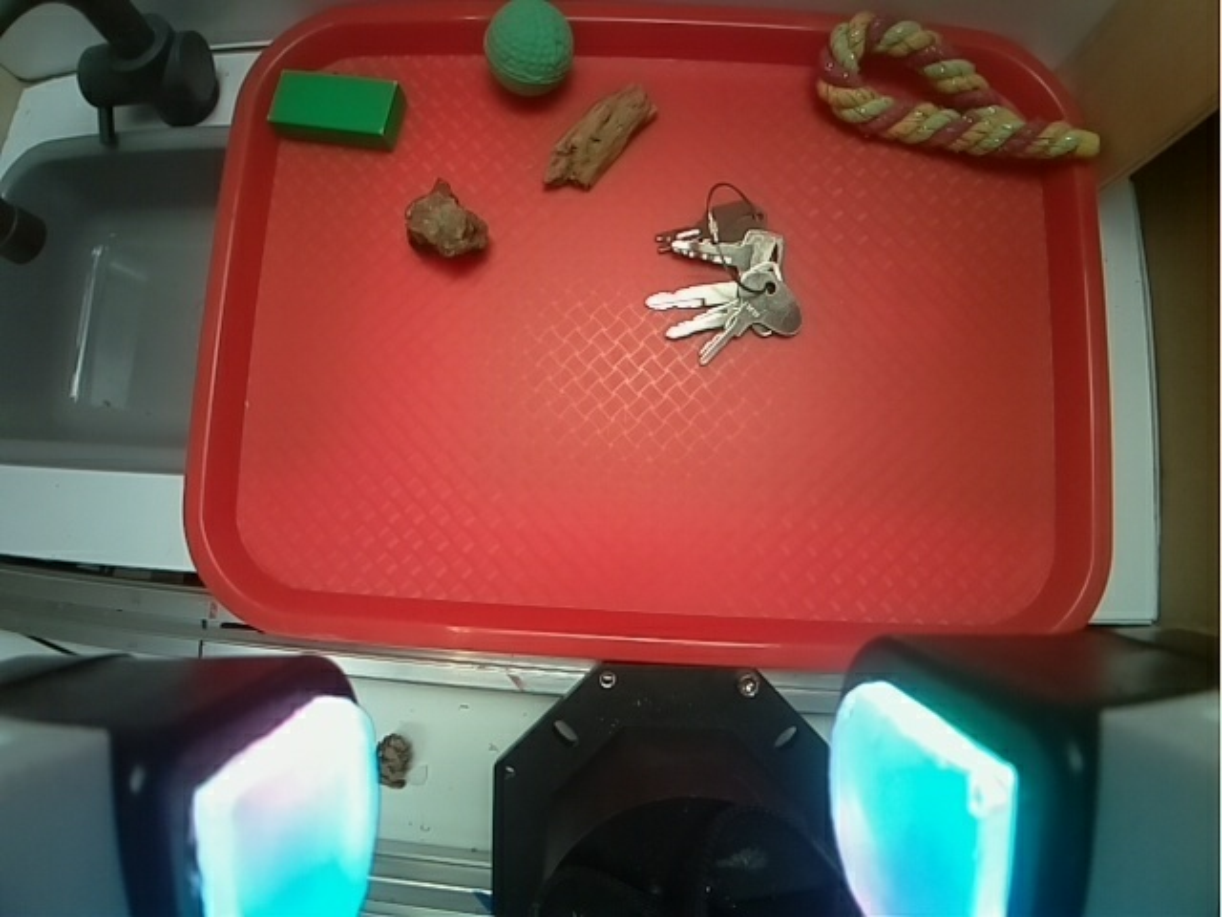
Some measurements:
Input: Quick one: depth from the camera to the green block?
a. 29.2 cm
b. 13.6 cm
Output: a
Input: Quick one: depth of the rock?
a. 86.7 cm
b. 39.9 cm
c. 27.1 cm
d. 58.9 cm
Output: c
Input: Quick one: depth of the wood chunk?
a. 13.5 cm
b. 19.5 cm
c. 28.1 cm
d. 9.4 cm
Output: c
